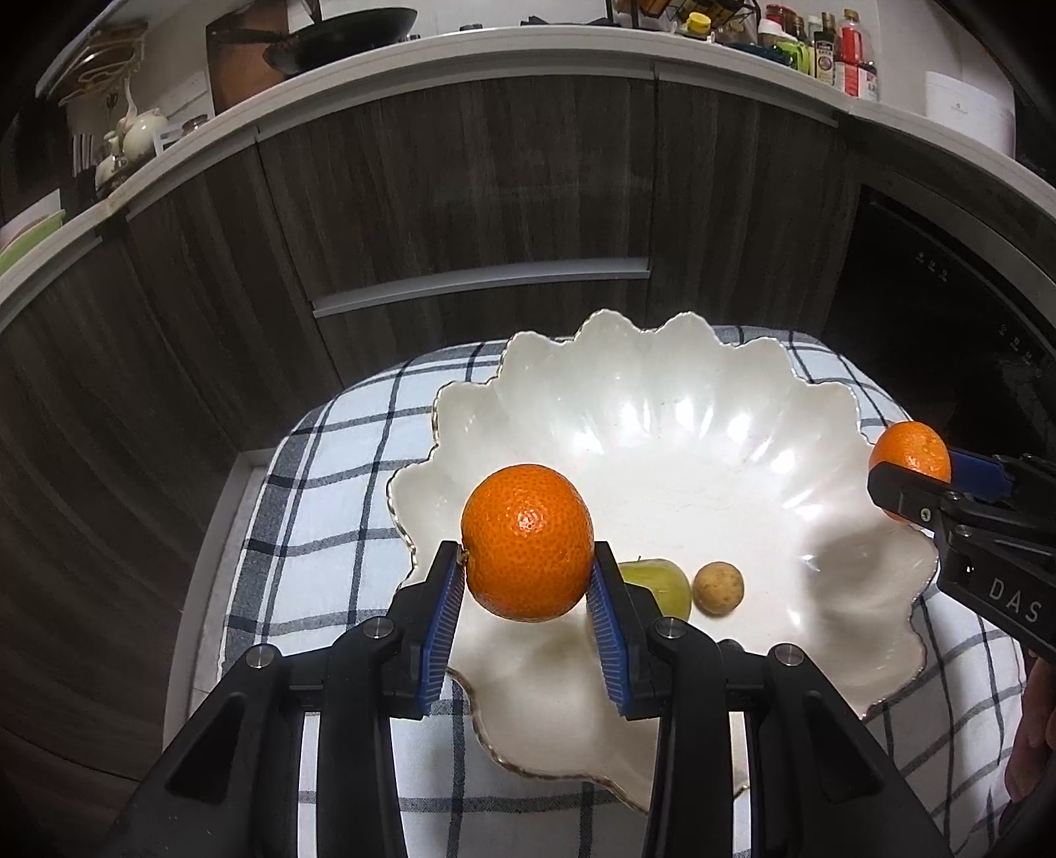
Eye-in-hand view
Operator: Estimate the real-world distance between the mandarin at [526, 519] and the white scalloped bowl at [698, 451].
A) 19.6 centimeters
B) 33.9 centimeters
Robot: A
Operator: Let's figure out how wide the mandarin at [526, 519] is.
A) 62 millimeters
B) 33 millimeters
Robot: B
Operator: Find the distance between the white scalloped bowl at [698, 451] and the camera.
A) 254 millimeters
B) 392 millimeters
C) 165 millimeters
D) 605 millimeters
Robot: A
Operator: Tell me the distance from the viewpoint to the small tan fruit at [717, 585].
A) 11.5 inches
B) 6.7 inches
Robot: B
